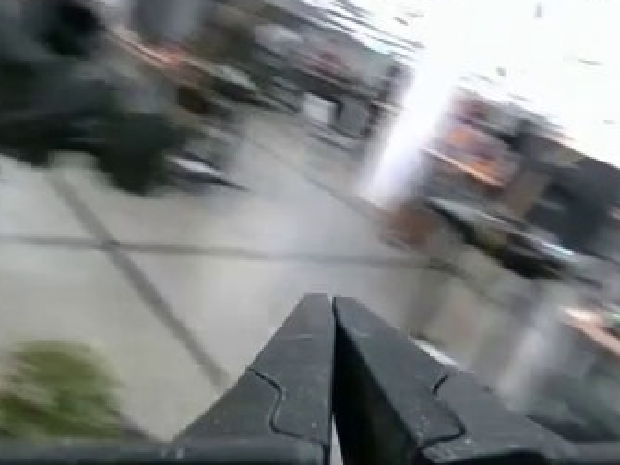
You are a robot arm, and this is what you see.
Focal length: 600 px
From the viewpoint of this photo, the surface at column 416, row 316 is 146.0 in away.
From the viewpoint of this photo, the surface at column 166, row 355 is 100.0 in away.
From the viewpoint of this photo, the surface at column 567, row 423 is 105.2 in away.
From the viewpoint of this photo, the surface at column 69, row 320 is 97.8 in away.
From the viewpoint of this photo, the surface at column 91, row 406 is 24.5 in away.
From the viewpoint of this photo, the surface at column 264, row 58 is 179.8 in away.
